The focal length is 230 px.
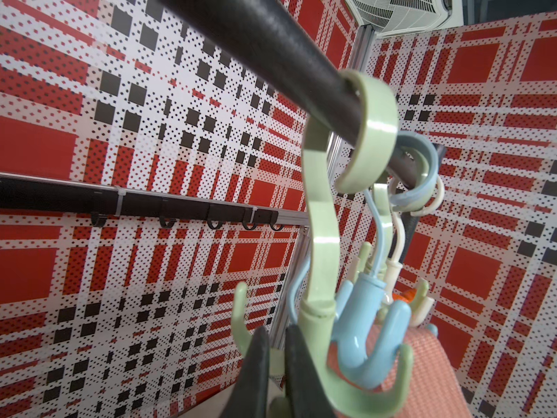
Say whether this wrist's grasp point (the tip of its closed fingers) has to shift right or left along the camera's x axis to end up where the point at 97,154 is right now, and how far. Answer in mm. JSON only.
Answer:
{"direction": "left", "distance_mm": 229}

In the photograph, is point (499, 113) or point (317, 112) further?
point (499, 113)

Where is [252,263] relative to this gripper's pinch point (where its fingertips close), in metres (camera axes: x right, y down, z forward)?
(-0.064, 0.075, 0.485)

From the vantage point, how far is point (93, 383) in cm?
40.3

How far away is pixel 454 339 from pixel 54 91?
2.362 feet

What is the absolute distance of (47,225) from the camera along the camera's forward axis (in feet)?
0.937

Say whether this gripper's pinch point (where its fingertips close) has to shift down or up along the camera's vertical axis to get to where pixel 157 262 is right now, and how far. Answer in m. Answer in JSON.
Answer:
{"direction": "down", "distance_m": 0.038}

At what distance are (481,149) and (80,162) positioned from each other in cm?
66.3

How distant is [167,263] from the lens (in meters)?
0.422

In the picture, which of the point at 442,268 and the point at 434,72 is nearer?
the point at 442,268

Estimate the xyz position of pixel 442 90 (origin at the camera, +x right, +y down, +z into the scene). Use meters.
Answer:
(0.353, -0.240, 0.508)

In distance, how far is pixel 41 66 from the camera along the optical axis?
238mm

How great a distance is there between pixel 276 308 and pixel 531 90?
2.374 ft

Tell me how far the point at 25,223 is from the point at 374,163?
382 millimetres

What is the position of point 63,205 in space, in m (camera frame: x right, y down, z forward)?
(-0.240, -0.004, 0.258)

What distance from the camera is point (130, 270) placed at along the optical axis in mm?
380

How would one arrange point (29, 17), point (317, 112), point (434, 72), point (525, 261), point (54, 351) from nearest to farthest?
point (317, 112) → point (29, 17) → point (54, 351) → point (525, 261) → point (434, 72)

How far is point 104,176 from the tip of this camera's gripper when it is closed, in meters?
0.326

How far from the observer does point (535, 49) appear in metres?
0.419

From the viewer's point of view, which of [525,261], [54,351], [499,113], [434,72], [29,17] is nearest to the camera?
[29,17]

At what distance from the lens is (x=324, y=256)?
9.0cm

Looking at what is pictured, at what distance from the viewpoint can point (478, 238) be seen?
1.484 ft

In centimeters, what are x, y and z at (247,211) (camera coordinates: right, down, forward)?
(-6.1, 0.5, 46.6)

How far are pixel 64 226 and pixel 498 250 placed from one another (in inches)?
27.26

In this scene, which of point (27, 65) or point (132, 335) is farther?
point (132, 335)

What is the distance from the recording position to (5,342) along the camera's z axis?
0.297m

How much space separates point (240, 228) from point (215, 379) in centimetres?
40.0
